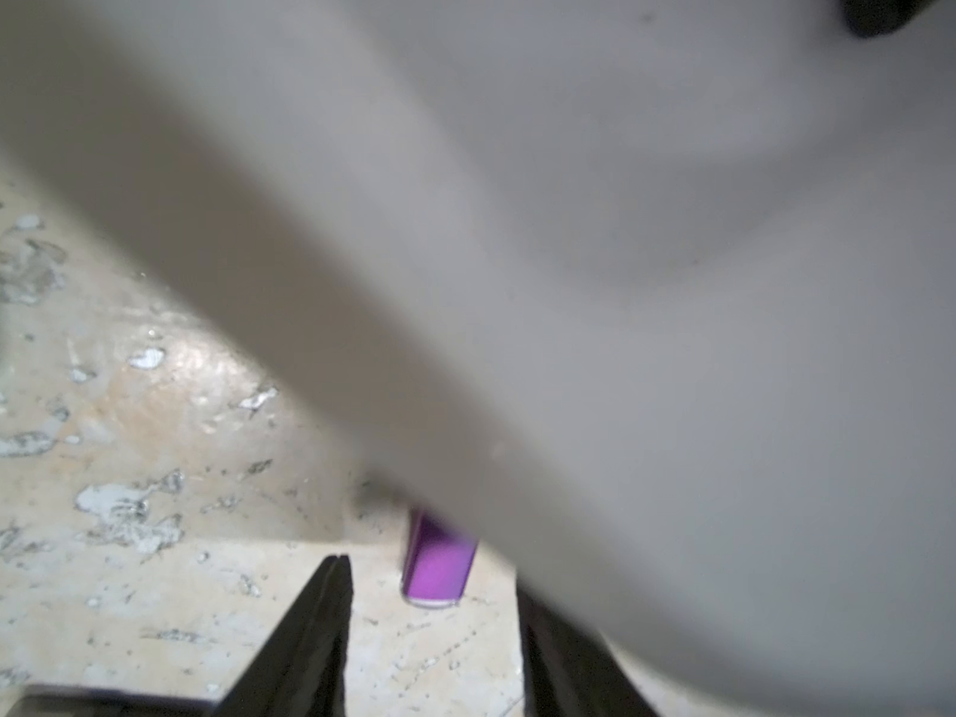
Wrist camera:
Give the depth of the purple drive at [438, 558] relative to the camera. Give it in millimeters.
The depth is 102 millimeters.

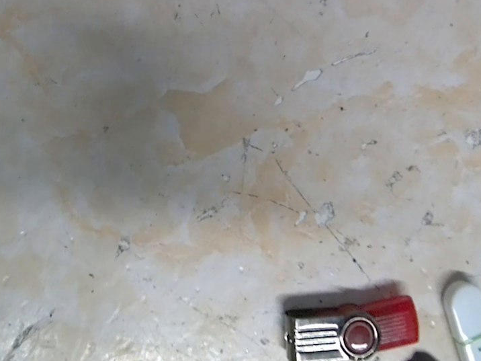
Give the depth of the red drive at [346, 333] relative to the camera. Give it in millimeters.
The depth is 181 millimeters.

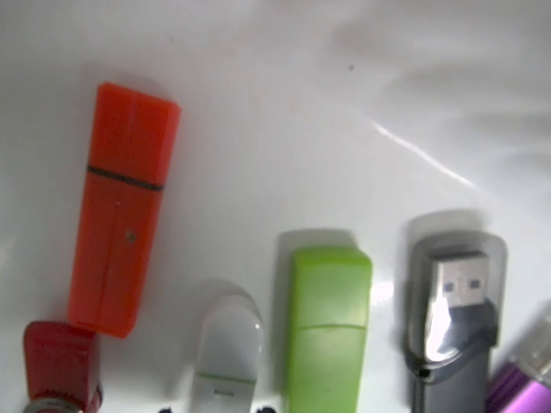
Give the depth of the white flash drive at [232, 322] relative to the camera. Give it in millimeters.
The depth is 90 millimeters.

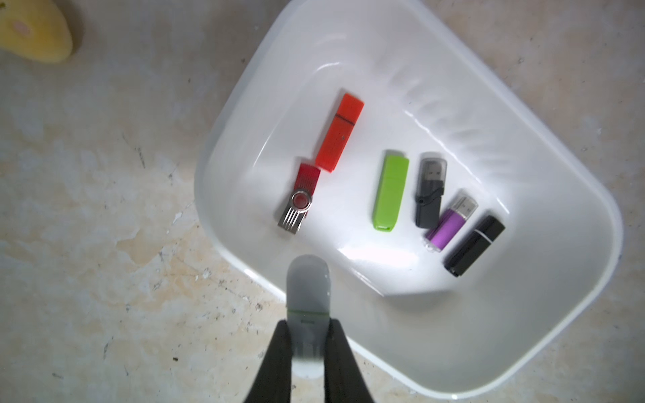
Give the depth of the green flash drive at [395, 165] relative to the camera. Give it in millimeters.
The depth is 184 millimeters.

